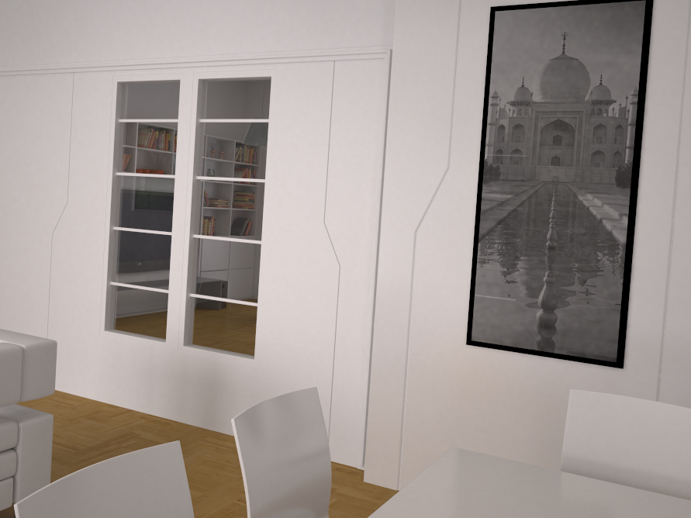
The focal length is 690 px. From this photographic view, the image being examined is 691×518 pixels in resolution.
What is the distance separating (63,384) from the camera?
17.7 feet

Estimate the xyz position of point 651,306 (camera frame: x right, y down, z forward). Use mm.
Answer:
(1448, 225, 3234)

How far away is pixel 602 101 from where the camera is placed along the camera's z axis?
329cm

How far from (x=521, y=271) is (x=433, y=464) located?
1.47m

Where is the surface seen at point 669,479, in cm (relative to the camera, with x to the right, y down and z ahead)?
(113, 77, 240)

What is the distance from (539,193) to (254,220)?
193cm

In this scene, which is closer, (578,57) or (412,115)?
(578,57)

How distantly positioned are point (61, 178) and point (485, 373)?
3603 millimetres

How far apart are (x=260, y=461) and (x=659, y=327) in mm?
2082

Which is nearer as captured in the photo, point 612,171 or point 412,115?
point 612,171

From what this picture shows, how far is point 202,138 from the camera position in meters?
4.73

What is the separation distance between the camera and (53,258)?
5.40 m

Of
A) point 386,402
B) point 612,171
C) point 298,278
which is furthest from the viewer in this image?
point 298,278

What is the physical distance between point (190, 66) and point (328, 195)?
1.40m

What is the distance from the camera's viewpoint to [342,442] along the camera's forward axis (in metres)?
4.24

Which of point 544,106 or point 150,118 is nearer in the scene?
point 544,106

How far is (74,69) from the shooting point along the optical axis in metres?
5.20

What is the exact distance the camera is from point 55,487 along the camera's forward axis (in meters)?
1.51

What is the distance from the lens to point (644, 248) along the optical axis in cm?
324

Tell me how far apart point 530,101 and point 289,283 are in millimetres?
1857

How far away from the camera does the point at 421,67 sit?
3.74 metres

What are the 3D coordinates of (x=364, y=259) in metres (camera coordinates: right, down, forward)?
(0.11, 0.00, 4.12)

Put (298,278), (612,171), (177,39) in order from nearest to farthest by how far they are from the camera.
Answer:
(612,171), (298,278), (177,39)
